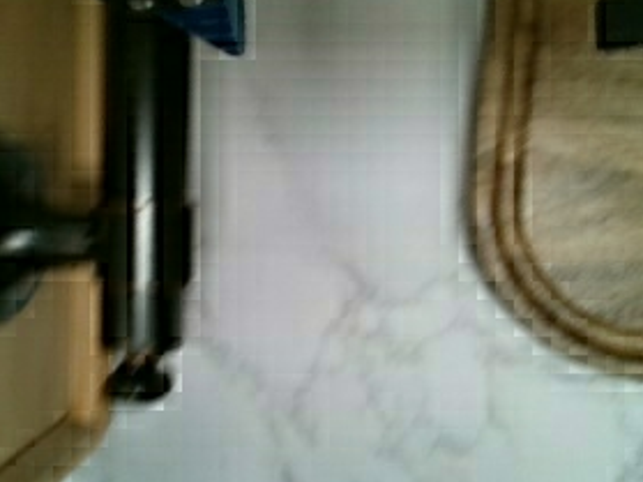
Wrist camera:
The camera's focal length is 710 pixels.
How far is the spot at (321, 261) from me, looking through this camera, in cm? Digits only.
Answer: 25.3
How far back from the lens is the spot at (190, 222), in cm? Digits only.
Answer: 17.2
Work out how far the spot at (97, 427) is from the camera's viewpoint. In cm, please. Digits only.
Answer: 25.2
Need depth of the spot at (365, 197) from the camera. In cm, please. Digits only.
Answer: 24.9
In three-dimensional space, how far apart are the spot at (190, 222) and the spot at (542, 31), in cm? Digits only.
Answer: 12.6
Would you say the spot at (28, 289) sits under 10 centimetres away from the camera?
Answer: No.
